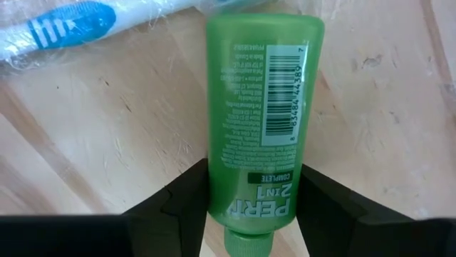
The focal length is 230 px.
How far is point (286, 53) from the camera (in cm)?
7.0
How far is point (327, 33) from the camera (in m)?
0.085
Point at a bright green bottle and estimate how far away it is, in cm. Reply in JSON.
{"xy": [263, 107], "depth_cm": 7.4}
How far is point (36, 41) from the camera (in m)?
0.082
